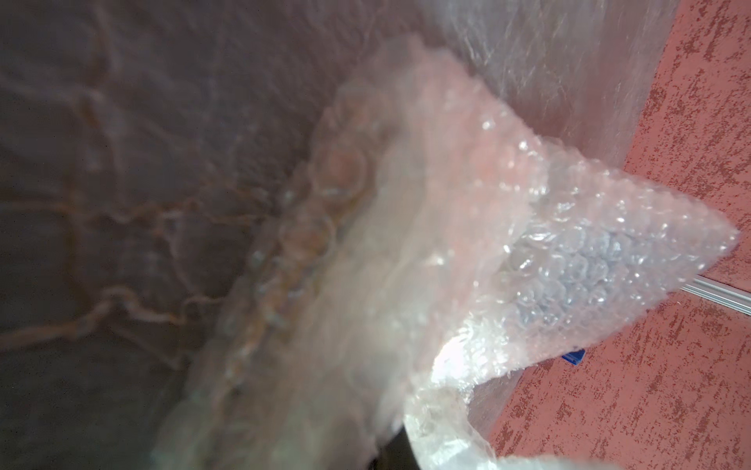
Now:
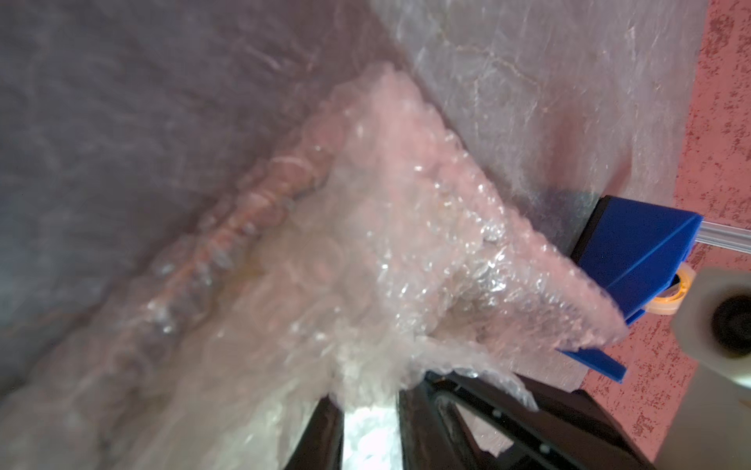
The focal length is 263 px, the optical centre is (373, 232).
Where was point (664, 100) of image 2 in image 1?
[618, 144]
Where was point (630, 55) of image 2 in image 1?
[613, 103]
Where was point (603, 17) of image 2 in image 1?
[611, 70]
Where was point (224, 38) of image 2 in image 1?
[460, 28]
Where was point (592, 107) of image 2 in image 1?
[588, 138]
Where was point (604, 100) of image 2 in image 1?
[594, 135]
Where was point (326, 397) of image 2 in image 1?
moved
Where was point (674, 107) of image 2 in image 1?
[620, 152]
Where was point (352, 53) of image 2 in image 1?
[506, 59]
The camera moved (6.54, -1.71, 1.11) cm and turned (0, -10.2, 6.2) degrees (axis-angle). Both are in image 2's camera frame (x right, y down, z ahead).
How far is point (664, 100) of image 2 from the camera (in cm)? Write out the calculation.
In image 1: (618, 144)
Lens distortion: small, but non-square pixels can throw off triangulation
Estimated depth ≈ 29.0 cm
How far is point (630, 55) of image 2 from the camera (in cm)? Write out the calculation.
In image 1: (613, 103)
Lens distortion: small, but non-square pixels can throw off triangulation
Estimated depth ≈ 19.8 cm
